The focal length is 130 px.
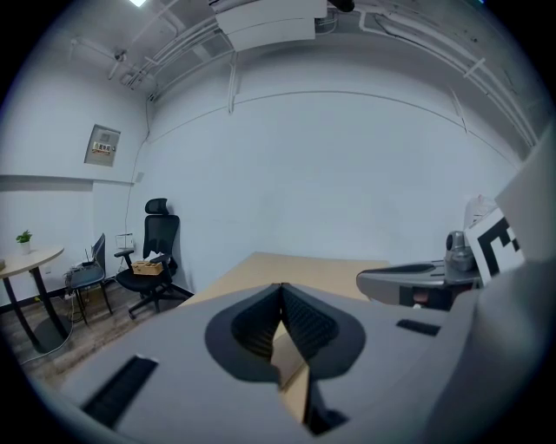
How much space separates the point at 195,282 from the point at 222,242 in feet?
2.38

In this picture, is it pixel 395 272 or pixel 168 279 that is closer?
pixel 395 272

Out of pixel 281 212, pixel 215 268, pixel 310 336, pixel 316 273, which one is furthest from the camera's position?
pixel 215 268

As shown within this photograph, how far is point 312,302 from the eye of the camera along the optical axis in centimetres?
7.8

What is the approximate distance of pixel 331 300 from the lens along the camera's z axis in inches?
3.07

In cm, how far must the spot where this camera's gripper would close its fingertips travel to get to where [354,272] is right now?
76.0

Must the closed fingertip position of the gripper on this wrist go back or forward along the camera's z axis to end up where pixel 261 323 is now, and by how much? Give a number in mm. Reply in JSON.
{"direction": "back", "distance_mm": 30}

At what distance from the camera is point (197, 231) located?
125.3 cm

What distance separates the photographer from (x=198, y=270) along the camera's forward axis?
130.3 cm

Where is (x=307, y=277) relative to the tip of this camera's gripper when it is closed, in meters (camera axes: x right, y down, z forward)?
(0.136, 0.235, 0.540)

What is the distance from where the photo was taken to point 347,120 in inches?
30.19

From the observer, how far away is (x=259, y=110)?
94.8 centimetres

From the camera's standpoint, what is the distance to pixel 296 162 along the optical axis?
36.11 inches

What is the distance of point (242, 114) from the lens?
3.267 feet

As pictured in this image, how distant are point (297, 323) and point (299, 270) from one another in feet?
2.31

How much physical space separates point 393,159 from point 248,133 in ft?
3.85

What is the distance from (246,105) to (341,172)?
1083 millimetres

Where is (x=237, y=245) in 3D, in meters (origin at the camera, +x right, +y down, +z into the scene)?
(-0.375, 0.203, 1.128)

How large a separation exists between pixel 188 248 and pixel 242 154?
1.18 meters

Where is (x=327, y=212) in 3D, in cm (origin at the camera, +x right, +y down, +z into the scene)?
(34.0, -7.3, 88.8)

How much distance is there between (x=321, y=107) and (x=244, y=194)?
0.95 meters

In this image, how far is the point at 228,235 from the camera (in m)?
1.15

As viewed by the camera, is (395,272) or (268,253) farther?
(268,253)

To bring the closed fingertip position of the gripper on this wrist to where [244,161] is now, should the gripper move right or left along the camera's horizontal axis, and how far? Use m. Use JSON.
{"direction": "left", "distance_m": 0.307}

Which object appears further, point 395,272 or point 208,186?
point 208,186

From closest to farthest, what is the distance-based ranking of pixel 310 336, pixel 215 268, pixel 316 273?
1. pixel 310 336
2. pixel 316 273
3. pixel 215 268

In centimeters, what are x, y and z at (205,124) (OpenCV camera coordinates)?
(-81.4, -109.0, 112.4)
